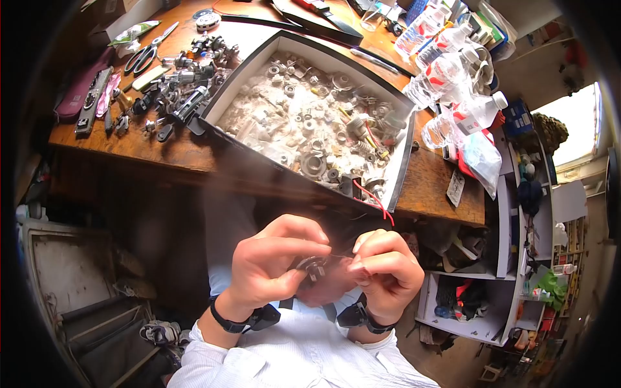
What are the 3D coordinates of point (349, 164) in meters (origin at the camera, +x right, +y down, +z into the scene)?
(0.052, -0.051, 0.336)

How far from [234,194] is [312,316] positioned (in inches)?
14.39

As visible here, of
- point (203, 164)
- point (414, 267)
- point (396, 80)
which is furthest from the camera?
point (396, 80)

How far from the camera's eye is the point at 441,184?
413 millimetres

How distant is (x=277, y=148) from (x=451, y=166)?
0.442 meters

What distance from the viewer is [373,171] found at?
1.087ft

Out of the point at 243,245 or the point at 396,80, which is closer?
the point at 243,245

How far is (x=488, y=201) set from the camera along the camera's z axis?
38.86 inches

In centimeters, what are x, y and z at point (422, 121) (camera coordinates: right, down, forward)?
(25.8, -18.1, 42.6)

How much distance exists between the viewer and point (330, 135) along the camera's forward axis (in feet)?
1.095

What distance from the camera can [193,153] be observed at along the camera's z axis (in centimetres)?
26.5

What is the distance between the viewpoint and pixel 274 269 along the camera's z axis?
213mm

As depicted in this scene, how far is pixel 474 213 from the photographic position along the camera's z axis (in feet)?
1.483

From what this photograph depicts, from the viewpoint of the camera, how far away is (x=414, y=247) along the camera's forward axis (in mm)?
1187

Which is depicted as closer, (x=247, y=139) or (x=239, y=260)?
(x=239, y=260)

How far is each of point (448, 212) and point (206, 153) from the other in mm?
520

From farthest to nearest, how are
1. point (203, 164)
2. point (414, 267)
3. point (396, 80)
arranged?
1. point (396, 80)
2. point (203, 164)
3. point (414, 267)

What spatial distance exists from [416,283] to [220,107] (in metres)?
0.350

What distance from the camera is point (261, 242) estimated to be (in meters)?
0.177

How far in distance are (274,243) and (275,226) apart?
3.0cm

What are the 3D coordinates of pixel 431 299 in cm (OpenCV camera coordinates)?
(87.5, 82.0, 121.1)

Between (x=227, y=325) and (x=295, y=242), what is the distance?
0.199 meters
